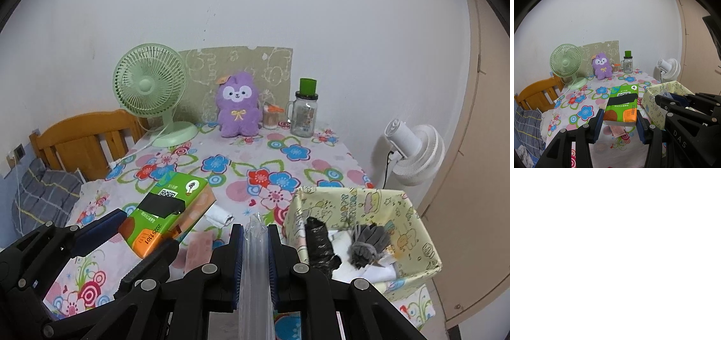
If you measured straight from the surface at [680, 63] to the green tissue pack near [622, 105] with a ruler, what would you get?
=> Roughly 54.6 inches.
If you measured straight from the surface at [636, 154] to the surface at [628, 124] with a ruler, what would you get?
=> Roughly 6.5 inches.
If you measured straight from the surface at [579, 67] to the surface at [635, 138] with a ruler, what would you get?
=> Roughly 19.4 inches.
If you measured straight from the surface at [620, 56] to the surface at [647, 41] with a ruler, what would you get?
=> Roughly 13.7 inches.
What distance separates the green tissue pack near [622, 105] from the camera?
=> Roughly 4.7 inches.
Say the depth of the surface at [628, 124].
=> Roughly 4.1 inches.
